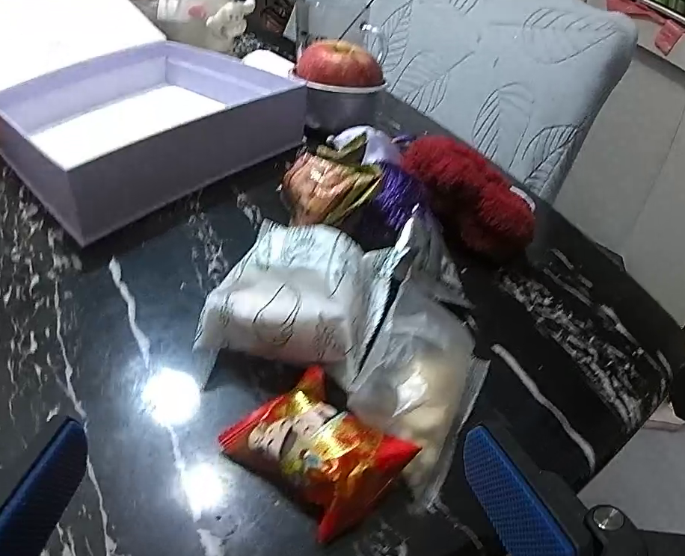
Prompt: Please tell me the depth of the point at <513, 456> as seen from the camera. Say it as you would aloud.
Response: nine centimetres

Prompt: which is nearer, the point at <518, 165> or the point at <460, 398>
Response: the point at <460, 398>

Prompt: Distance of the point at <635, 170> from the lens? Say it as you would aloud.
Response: one hundred thirty-six centimetres

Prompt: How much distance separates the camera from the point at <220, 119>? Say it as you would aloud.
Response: thirty-one centimetres

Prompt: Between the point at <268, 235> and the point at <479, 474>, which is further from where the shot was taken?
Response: the point at <268, 235>

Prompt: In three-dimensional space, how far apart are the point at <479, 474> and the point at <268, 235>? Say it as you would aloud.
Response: fifteen centimetres

